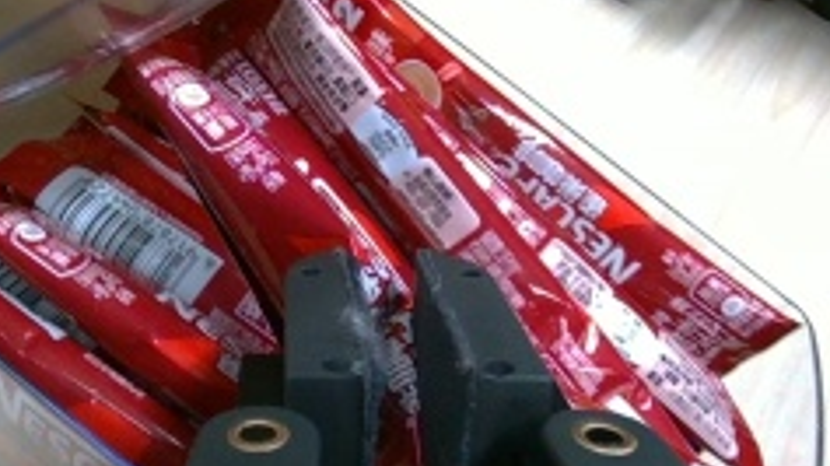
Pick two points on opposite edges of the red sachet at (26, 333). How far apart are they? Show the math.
Physical size ≈ 1.0 cm
Endpoints: (4, 359), (48, 309)
Size in the image = √((48 − 4)² + (359 − 309)²) = 67 px
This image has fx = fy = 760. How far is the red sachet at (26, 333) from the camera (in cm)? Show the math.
Depth = focal length × physical size ÷ size in the image = 760 × 1.0 ÷ 67 = 11.3 cm
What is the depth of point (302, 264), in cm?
10.5
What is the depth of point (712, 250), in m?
0.263
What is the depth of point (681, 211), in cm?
27.2
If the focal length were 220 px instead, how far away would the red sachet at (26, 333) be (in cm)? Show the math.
Depth = focal length × physical size ÷ size in the image = 220 × 1.0 ÷ 67 = 3.3 cm
